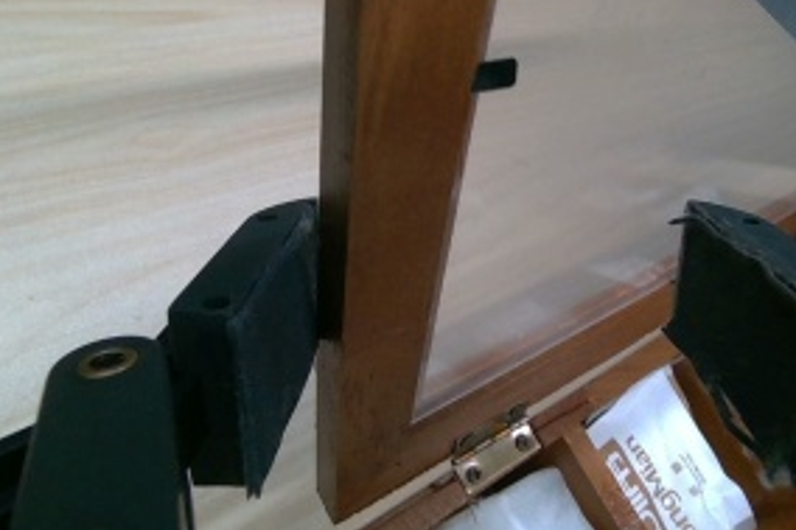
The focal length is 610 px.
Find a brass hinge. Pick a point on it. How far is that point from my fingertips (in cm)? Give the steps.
Where the fingertips would meet: pixel (502, 253), depth ≈ 11.4 cm
Brass hinge: pixel (494, 450), depth ≈ 15.0 cm
Forward = object depth − fingertip depth = 15.0 − 11.4 = 3.6 cm
Right of the fingertips ≈ 0.1 cm
Down from the fingertips ≈ 5.1 cm
Total distance = √(forward² + right² + down²) = √(3.6² + 0.1² + 5.1²) = 6.2 cm
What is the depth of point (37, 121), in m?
0.205
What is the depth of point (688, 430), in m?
0.190
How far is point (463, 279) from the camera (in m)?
0.099
